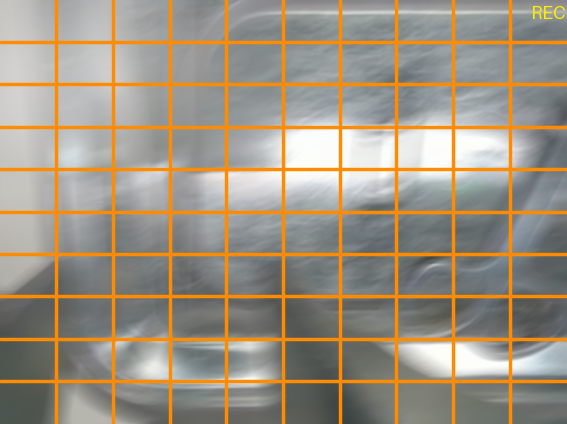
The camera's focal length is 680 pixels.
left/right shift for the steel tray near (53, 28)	left: 1.2 inches
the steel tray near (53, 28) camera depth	6.7 inches
